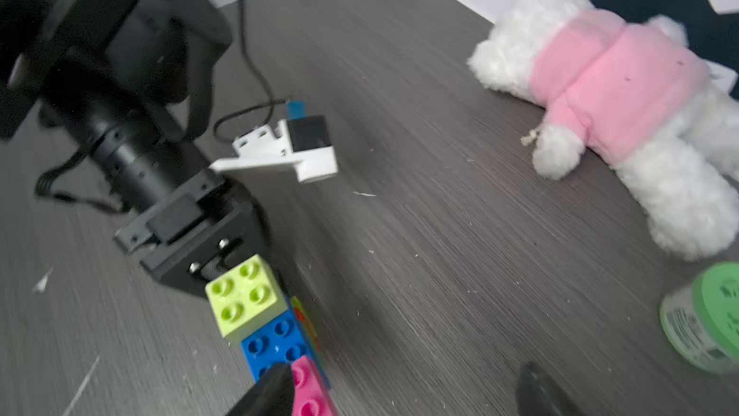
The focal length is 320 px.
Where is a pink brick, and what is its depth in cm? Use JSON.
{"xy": [313, 407], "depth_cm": 15.7}
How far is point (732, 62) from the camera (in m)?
0.33
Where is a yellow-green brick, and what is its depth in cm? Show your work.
Position in the image: (247, 300)
Opposite edges: (228, 271), (260, 327)
Size in the image = sqrt((260 - 228)^2 + (327 - 271)^2) = 64 px
Real size ≈ 3.5 cm
Depth = focal length * real size / size in the image = 320 * 3.5 / 64 = 17.5 cm
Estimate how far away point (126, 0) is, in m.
0.17
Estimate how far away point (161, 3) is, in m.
0.17
